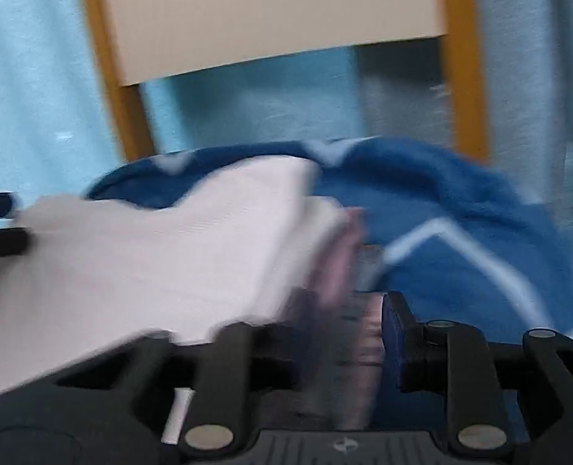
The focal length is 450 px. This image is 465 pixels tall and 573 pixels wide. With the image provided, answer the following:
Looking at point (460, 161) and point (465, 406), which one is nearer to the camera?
point (465, 406)

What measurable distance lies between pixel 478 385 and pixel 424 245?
22.0 centimetres

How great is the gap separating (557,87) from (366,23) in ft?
0.566

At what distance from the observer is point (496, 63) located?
32.2 cm

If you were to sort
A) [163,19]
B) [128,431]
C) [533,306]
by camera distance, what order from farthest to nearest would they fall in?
[163,19]
[533,306]
[128,431]

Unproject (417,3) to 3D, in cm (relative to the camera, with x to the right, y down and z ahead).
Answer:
(9.6, -17.3, 30.2)

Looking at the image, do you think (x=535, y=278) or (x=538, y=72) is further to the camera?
(x=538, y=72)

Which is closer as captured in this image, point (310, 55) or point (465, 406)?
point (465, 406)

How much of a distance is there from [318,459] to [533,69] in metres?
0.370

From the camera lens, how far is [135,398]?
0.220 feet

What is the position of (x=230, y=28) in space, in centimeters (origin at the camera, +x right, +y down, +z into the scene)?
(-5.6, -18.6, 38.9)

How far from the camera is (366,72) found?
0.401 metres

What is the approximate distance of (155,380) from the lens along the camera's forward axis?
3.02 inches

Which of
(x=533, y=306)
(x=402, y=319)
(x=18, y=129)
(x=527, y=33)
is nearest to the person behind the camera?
(x=402, y=319)

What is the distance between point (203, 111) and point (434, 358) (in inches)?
18.04

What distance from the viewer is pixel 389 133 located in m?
0.427

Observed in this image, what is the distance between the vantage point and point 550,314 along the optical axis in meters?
0.224

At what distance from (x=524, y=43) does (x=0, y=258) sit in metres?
0.436

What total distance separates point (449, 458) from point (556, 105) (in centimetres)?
37.1

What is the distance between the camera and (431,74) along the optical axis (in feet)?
1.207

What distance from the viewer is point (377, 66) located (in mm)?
392

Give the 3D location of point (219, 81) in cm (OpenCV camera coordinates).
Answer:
(-7.5, -15.9, 46.6)

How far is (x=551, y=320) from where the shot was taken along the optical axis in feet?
0.726
